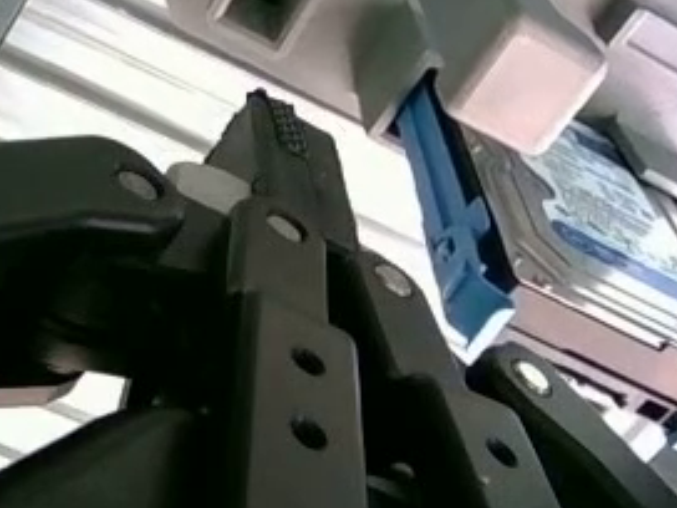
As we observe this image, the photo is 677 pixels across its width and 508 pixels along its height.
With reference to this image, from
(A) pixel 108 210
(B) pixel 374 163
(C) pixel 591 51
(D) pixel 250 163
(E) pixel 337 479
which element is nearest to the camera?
(E) pixel 337 479

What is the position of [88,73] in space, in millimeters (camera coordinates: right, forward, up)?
(-97, 371, 70)

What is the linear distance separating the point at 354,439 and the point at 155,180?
44mm

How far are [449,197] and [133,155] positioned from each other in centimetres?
17.8

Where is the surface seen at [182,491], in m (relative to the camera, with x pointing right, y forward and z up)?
(-0.013, 0.081, -0.020)

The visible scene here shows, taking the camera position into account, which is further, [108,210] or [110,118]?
[110,118]

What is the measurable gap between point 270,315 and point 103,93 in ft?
0.981

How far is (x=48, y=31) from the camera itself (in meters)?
0.360

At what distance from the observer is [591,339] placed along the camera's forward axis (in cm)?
25.8

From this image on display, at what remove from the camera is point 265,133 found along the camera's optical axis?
0.150 meters

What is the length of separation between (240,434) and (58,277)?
0.034 m

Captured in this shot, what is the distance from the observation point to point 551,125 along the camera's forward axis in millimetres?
236

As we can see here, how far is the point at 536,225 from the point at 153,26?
0.553ft

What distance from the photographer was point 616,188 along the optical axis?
1.125 ft

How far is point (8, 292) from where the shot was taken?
9.9 centimetres

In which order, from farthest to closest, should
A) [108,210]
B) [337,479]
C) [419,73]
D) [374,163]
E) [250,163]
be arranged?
1. [374,163]
2. [419,73]
3. [250,163]
4. [108,210]
5. [337,479]

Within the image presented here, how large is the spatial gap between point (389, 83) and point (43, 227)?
0.850ft

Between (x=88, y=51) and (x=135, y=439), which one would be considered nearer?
(x=135, y=439)

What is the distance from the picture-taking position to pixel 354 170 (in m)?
0.403

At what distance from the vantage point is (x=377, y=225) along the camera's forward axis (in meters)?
0.419

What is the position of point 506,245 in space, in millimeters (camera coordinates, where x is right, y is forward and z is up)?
(41, 255, 2)

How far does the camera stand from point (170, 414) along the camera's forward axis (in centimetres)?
8.9

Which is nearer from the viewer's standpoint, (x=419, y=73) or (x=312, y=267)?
(x=312, y=267)
